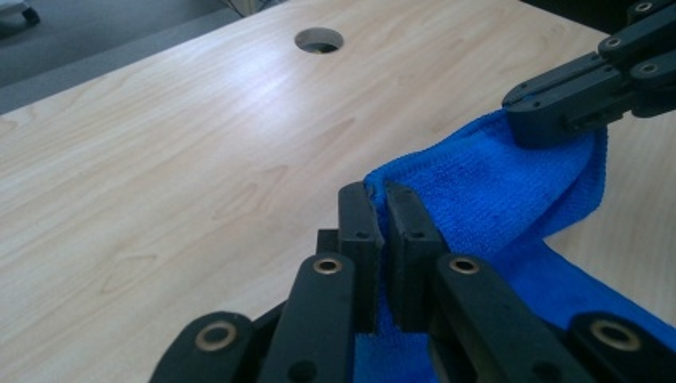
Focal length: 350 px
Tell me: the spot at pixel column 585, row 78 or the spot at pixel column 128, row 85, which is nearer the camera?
the spot at pixel column 585, row 78
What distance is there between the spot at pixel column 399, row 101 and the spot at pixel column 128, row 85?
23.0cm
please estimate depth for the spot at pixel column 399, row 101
29.4cm
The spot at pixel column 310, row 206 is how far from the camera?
22.5cm
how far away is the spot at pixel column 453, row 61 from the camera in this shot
33.6cm
